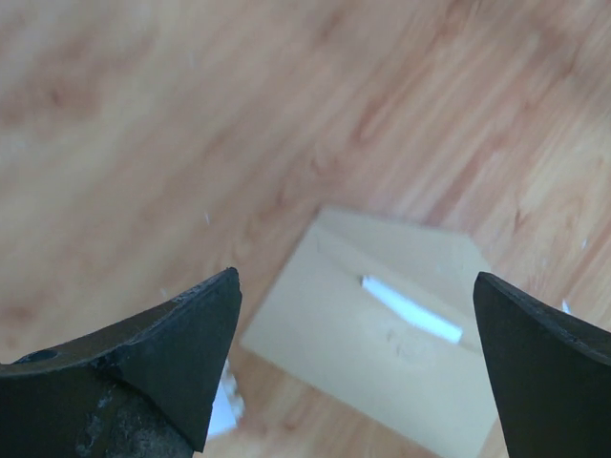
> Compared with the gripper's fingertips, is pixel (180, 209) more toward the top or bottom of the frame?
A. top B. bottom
A. top
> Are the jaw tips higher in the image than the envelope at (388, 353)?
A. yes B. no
A. yes
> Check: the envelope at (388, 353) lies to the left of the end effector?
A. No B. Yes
A. No
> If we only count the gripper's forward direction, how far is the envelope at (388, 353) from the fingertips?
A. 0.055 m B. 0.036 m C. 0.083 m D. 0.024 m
A. 0.055 m
